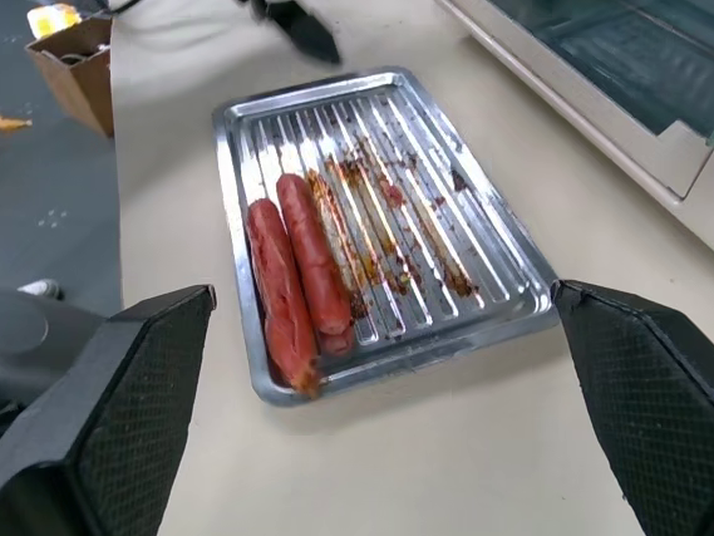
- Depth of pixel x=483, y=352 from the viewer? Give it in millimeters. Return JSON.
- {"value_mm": 231}
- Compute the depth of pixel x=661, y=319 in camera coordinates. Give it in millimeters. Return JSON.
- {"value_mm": 73}
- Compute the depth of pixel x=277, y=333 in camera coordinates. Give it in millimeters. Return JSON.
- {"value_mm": 213}
